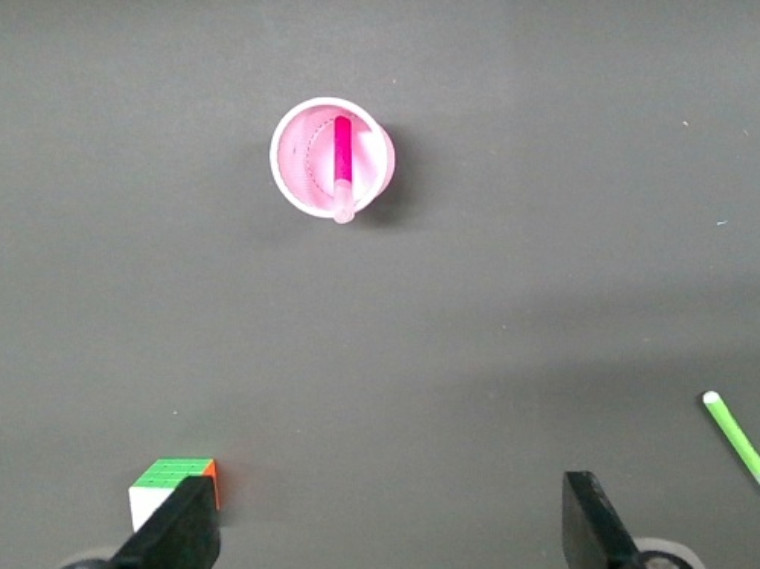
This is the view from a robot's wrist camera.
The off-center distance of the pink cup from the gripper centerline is 10.2 cm left.
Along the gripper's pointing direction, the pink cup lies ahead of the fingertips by 36.2 cm.
